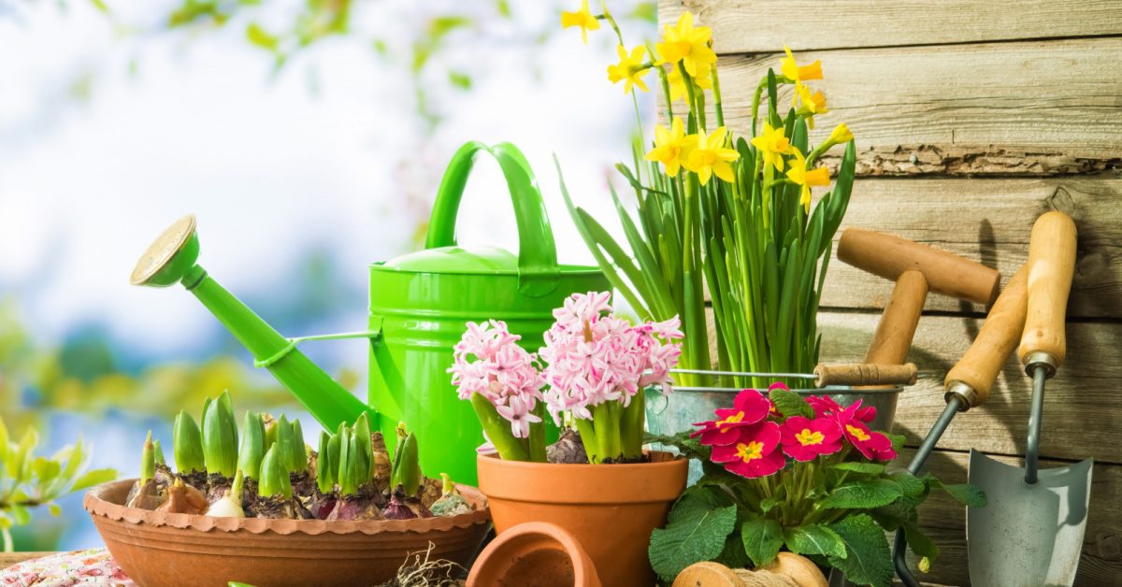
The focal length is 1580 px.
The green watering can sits 1.4 m from the camera.
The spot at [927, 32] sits 1.4 m from the camera.
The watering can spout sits 1.3 m from the camera.
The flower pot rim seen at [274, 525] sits 1.1 m from the camera.
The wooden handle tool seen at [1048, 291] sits 1.3 m from the camera.
